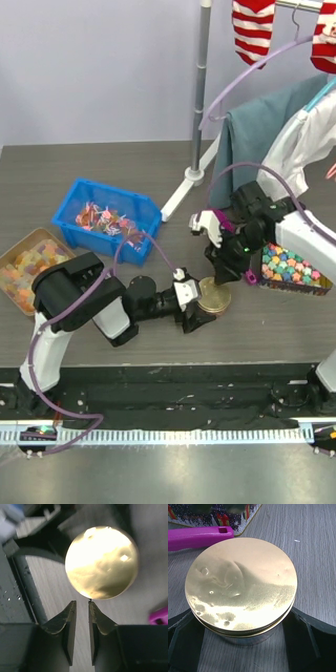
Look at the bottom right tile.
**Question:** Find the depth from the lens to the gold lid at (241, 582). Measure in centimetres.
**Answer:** 9.4 cm

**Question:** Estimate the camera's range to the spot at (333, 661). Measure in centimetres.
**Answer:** 6.3 cm

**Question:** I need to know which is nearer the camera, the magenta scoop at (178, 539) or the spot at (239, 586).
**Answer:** the spot at (239, 586)

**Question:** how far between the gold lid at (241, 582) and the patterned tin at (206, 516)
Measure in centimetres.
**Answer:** 17.0 cm

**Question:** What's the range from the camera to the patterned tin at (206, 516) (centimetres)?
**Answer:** 20.9 cm

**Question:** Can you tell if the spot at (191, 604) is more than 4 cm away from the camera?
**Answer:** yes

